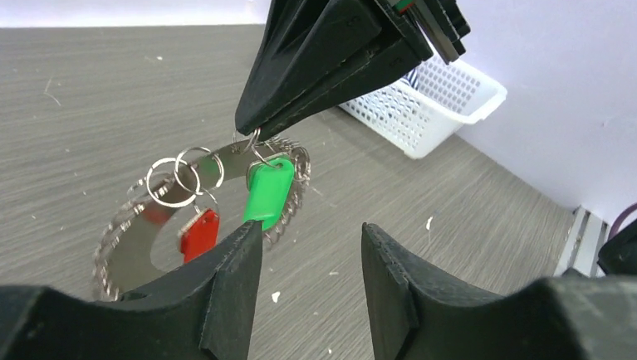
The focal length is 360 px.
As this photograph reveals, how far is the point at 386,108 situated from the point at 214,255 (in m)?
0.462

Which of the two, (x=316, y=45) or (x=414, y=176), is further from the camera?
(x=414, y=176)

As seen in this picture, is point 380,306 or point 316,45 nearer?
point 380,306

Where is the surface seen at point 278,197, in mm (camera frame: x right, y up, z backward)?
(-20, -9, -183)

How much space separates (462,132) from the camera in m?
0.689

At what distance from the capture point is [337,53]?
136 mm

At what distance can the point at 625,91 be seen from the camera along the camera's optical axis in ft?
1.768

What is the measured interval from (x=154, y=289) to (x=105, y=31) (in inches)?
23.83

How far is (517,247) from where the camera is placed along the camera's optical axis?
0.474 meters

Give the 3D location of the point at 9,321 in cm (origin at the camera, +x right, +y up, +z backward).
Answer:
(-2.8, -1.3, -3.2)

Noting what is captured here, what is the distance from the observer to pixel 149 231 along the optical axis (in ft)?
0.530

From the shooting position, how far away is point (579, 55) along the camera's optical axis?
561mm

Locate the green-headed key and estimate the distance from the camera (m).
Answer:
(267, 192), 0.181 m

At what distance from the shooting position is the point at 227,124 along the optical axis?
18.50 inches

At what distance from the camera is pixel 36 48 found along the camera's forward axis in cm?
46.0

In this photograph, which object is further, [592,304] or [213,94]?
[213,94]

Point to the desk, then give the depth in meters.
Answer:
(463, 261), 0.418 meters

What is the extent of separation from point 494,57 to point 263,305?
58.9 centimetres

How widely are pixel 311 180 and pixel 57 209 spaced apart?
0.256 metres
